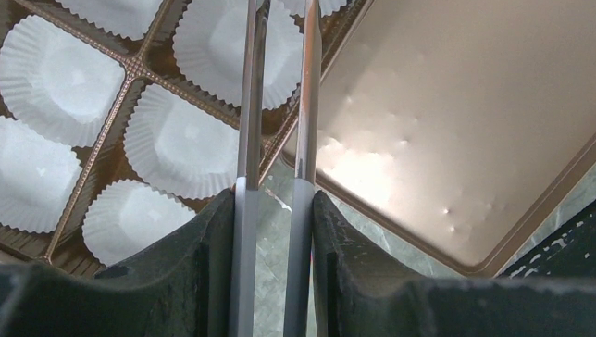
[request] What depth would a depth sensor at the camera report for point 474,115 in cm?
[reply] approx. 29.5 centimetres
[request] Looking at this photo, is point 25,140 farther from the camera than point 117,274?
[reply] yes
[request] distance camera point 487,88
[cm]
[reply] approx. 28.9 centimetres
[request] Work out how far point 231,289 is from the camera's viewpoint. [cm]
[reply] approx. 11.5 centimetres
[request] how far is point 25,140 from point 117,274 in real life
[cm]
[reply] approx. 26.9 centimetres
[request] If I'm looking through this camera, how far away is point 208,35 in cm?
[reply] approx. 26.4 centimetres
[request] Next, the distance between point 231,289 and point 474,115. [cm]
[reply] approx. 24.5 centimetres
